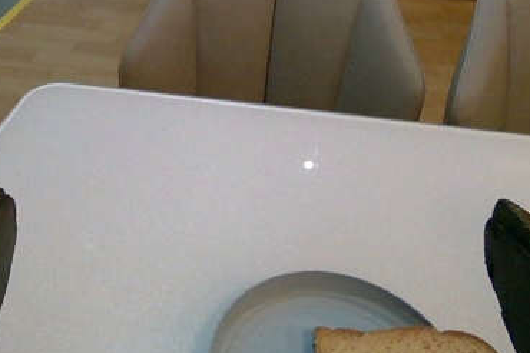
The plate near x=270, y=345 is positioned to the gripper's right.
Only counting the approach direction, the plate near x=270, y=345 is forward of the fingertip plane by 9 in.
